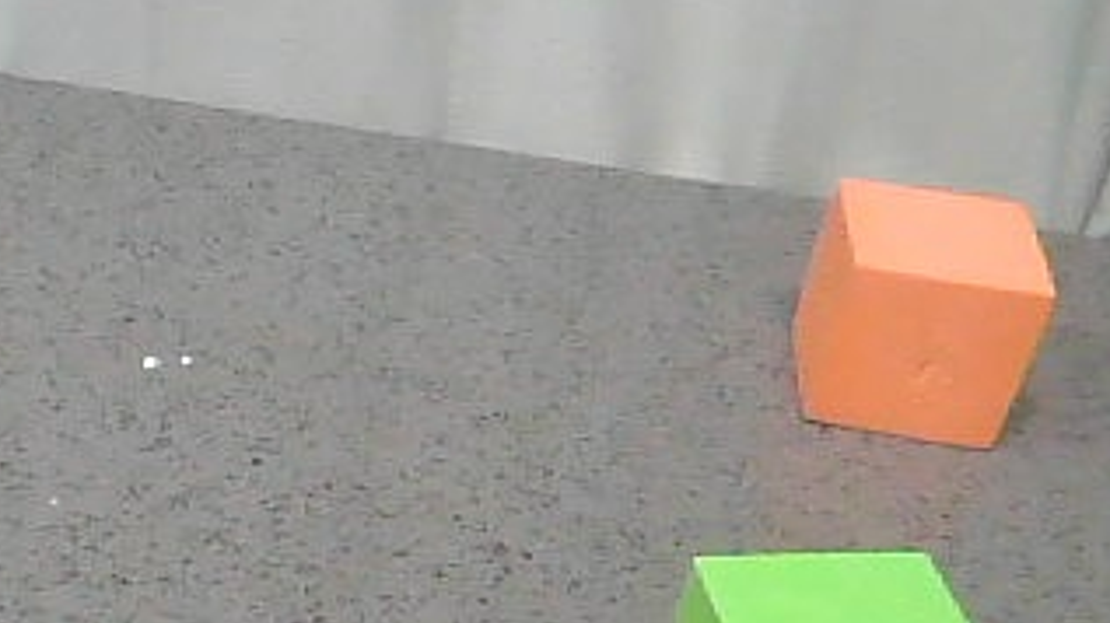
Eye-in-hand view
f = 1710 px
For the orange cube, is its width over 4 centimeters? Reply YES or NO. YES
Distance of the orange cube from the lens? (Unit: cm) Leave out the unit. 53.4
